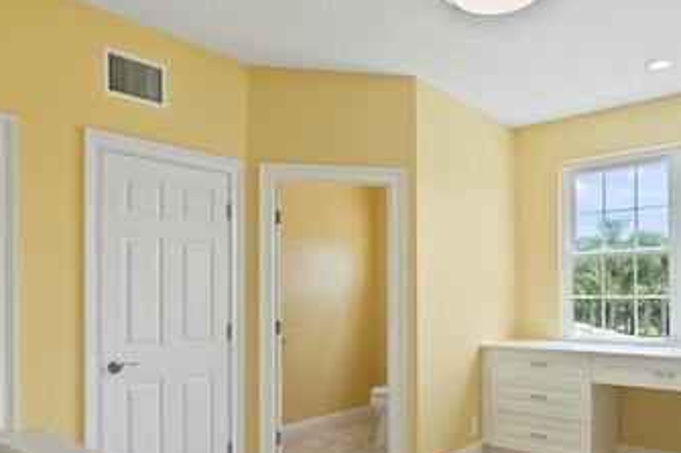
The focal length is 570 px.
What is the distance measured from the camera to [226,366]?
3.27 metres

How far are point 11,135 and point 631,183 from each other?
3.93 metres

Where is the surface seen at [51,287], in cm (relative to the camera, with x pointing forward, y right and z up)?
(265, -132, -29)

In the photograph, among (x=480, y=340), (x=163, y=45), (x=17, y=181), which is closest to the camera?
(x=17, y=181)

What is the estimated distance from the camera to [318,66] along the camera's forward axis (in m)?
3.58

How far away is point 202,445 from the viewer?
3.11 metres

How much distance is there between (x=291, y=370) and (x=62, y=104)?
2919 millimetres

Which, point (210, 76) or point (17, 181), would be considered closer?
point (17, 181)

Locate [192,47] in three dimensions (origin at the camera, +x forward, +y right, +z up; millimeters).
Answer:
(3340, -815, 971)

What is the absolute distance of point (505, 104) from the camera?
4.20 m

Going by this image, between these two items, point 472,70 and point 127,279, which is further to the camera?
point 472,70

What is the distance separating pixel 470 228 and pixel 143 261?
2.28 meters

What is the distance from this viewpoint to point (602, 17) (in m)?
2.91

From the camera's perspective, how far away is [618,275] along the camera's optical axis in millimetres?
4148

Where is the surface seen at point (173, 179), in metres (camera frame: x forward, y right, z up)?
(3.15, -0.89, 0.24)

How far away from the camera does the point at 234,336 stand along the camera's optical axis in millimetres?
3312

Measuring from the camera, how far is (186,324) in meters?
3.12

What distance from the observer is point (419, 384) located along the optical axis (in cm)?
348

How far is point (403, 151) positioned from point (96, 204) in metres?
1.82

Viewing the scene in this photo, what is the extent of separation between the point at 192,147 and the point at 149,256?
67 cm

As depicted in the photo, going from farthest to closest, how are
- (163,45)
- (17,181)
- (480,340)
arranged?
1. (480,340)
2. (163,45)
3. (17,181)

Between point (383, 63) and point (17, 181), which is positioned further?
point (383, 63)

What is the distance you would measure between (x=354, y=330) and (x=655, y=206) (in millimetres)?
2838
